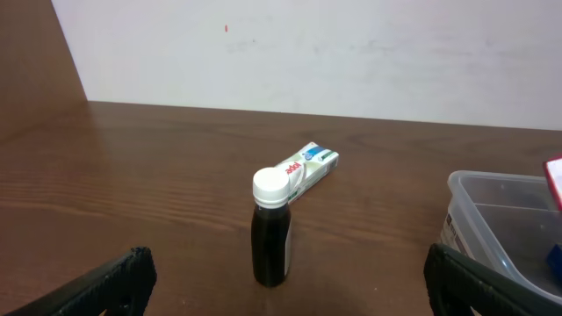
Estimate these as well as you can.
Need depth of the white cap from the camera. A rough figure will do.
around 0.23 m

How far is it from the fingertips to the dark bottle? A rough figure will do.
around 0.14 m

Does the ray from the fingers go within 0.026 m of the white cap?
no

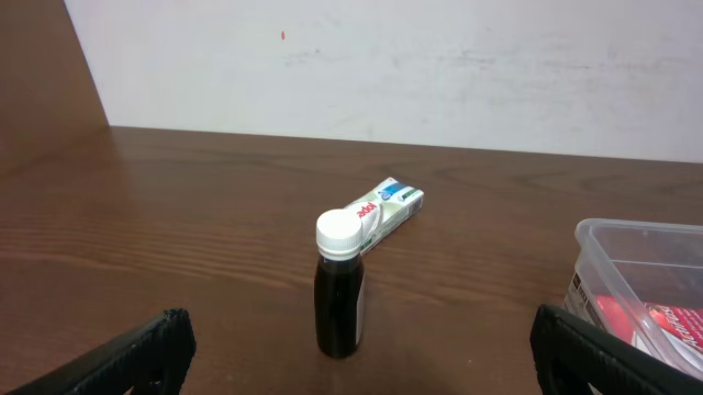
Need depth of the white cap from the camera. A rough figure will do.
around 0.23 m

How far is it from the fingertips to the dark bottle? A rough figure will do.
around 0.14 m

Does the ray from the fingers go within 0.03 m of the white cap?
no

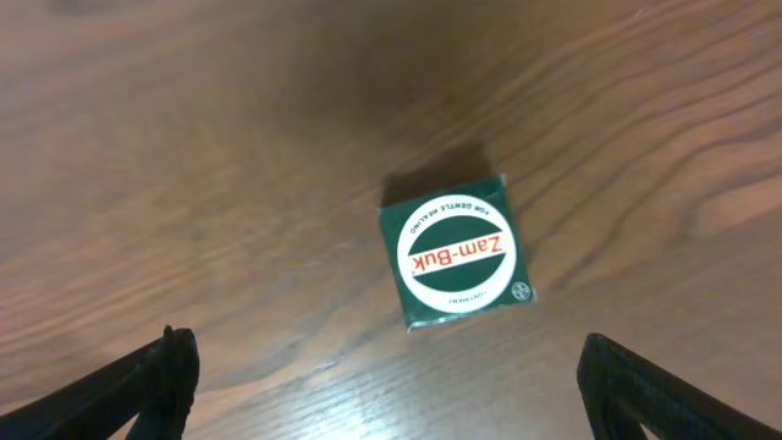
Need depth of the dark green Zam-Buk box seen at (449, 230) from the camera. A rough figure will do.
around 0.19 m

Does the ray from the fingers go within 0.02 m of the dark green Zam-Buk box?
no

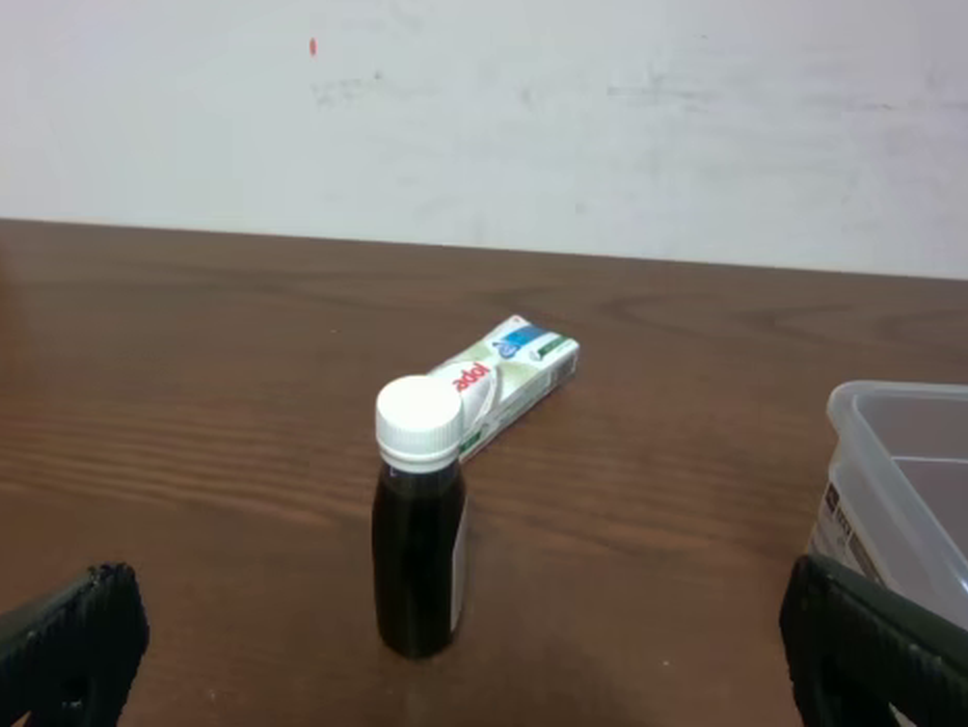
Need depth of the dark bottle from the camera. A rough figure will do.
around 0.23 m

